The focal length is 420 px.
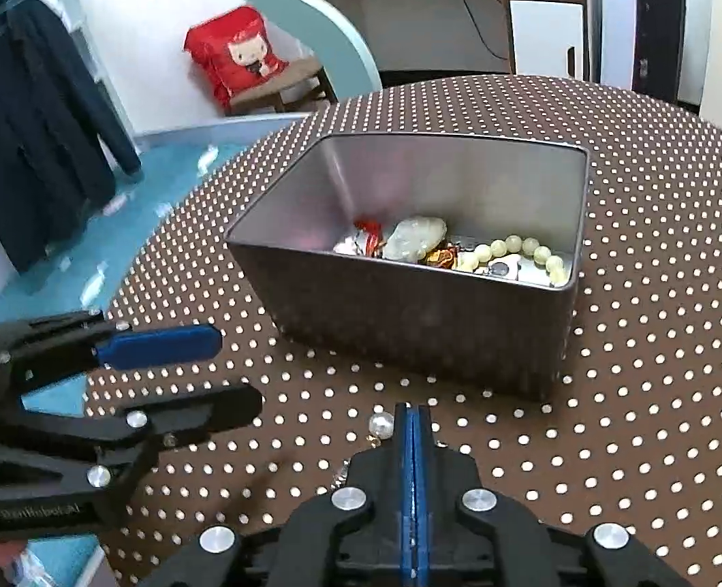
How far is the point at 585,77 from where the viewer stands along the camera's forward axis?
4.110ft

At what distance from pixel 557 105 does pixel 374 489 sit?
385 mm

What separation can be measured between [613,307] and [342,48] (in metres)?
0.767

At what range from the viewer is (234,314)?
9.67 inches

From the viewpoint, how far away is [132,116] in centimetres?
143.7

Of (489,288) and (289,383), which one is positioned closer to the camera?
(489,288)

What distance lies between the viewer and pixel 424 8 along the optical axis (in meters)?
1.889

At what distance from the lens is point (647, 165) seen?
25.0cm

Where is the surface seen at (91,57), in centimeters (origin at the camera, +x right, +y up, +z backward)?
(-102.6, 87.2, -113.6)

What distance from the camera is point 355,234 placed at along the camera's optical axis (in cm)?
26.2

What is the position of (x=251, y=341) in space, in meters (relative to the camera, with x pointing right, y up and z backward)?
(-0.061, -0.026, -0.228)

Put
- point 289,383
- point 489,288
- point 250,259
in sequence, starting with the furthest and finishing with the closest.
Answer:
point 289,383 → point 250,259 → point 489,288

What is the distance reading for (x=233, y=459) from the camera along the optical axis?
17.9 cm

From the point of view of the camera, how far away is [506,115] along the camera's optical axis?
1.124 feet

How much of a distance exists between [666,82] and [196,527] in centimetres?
182.9

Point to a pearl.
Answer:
(380,424)

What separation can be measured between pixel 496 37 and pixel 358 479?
2317 millimetres

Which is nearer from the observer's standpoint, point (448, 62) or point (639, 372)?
point (639, 372)
